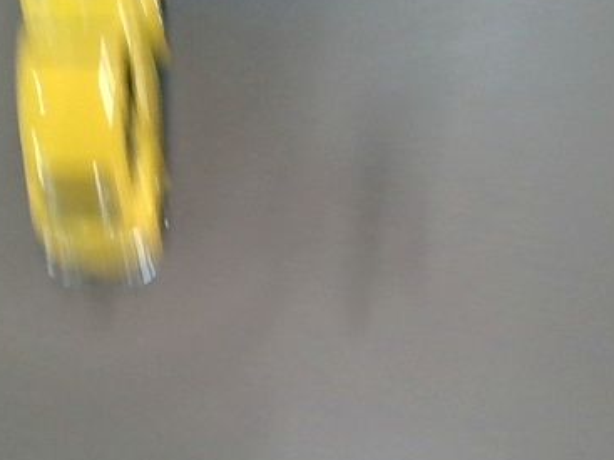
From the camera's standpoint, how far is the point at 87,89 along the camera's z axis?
0.645 feet

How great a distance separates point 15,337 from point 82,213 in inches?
2.56

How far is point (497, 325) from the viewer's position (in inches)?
9.49

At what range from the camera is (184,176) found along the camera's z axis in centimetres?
24.2

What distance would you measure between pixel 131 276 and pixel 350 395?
94mm

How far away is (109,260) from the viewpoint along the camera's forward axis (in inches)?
9.29

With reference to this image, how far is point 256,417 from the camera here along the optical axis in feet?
0.790

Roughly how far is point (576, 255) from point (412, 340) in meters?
0.069

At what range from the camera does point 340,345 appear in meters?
0.241

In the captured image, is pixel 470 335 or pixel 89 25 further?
pixel 470 335

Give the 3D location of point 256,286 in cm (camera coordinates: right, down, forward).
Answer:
(-1.9, 2.2, 24.1)

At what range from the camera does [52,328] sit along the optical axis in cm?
24.1

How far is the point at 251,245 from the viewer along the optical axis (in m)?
0.241

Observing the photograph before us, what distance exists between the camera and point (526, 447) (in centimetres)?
24.1

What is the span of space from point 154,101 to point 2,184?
65 mm

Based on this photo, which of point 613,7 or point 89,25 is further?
point 613,7

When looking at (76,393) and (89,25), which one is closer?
(89,25)

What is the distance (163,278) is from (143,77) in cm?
7.2

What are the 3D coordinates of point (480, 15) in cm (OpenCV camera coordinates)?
(6.3, -7.6, 24.2)

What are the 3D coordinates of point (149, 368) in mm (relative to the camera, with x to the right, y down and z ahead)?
(-60, 53, 241)

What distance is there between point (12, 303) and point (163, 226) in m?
0.065
